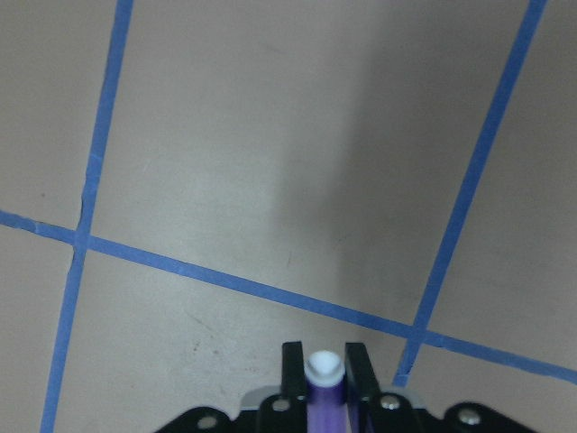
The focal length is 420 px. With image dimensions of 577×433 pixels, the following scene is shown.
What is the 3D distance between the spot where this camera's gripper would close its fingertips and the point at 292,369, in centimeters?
3.1

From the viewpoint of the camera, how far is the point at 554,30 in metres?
0.253

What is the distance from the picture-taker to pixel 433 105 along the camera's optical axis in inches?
10.39

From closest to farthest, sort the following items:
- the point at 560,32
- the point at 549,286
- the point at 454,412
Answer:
the point at 454,412
the point at 560,32
the point at 549,286

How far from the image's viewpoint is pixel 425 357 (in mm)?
297

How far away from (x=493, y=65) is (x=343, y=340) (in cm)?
20.5

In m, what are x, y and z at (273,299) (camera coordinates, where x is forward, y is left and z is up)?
(0.292, 0.012, -0.056)

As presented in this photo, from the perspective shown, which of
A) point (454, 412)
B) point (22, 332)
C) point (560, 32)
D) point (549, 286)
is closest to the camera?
point (454, 412)

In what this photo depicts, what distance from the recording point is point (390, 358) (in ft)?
0.977

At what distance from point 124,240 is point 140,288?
0.036 m

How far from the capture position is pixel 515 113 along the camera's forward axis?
0.263m

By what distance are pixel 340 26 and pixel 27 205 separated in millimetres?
239

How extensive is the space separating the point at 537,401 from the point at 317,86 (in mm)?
272

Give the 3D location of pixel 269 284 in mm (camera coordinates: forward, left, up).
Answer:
(291, 15, -46)

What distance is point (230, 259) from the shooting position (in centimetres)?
28.8

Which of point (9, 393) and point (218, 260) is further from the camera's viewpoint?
point (9, 393)

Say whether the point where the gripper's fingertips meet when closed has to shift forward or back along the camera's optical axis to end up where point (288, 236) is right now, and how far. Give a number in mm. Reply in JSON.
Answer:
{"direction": "forward", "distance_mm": 123}

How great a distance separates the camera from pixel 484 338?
0.292 m

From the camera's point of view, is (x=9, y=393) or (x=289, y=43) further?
(x=9, y=393)

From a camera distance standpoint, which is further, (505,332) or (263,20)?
(505,332)

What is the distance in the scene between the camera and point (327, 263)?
286mm

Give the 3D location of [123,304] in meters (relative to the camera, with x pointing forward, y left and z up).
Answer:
(0.297, 0.119, -0.061)

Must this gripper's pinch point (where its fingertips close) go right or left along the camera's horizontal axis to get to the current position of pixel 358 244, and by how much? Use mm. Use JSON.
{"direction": "right", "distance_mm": 33}

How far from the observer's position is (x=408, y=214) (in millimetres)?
278

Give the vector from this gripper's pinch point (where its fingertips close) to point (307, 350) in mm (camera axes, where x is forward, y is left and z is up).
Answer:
(139, 0, -37)

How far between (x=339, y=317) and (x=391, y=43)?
0.182 metres

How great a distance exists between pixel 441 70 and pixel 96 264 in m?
0.263
